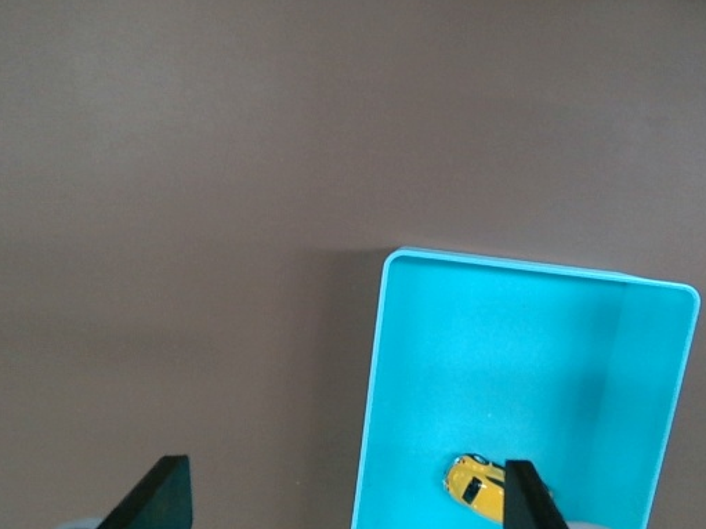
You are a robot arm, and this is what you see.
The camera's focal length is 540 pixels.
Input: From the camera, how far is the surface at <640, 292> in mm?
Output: 453
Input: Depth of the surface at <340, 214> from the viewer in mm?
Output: 492
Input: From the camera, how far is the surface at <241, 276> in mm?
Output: 505
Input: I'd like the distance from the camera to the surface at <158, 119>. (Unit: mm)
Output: 489
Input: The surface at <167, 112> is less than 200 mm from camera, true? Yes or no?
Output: No.
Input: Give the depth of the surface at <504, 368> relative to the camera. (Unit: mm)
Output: 503
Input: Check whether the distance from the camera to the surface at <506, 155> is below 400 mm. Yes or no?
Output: No.
